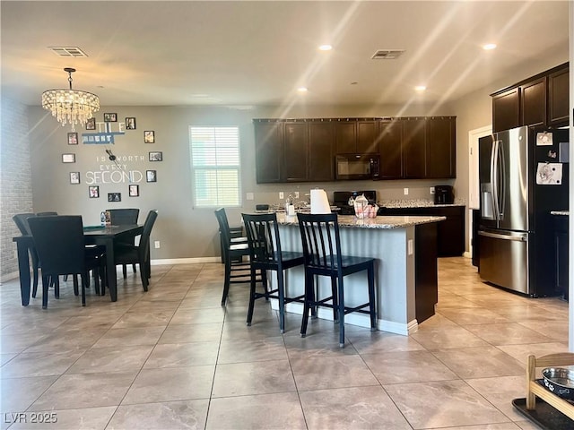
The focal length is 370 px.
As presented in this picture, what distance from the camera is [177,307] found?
3.93m

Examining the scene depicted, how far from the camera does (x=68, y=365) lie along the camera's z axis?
2.61 meters

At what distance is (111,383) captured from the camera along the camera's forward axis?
2.32 m

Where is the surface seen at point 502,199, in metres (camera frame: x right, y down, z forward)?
(2.40, -0.17, 4.18)

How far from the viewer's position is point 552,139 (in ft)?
12.7

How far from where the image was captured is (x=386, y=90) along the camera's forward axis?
579 cm

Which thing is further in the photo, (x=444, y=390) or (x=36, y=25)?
(x=36, y=25)

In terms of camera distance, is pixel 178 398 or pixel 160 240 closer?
pixel 178 398

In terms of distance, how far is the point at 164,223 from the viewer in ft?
21.2

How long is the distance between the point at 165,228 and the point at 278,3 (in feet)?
14.7

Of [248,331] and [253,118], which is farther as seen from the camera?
[253,118]

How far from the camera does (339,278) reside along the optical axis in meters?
2.82

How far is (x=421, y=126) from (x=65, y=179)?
614cm

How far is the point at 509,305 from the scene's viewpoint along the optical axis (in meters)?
3.70

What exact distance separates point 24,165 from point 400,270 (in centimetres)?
611

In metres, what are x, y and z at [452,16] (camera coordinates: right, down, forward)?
(1.46, -1.76, 3.31)

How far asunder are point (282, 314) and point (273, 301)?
782 mm

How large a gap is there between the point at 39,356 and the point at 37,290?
2419 millimetres

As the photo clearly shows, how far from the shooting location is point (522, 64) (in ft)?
15.4

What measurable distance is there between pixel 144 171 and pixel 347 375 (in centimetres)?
523

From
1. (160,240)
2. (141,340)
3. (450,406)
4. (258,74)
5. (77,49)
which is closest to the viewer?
(450,406)

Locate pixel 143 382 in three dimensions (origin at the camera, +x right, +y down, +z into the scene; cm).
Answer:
(-89, 104, 234)

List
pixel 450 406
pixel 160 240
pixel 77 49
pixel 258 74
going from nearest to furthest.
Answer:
pixel 450 406
pixel 77 49
pixel 258 74
pixel 160 240
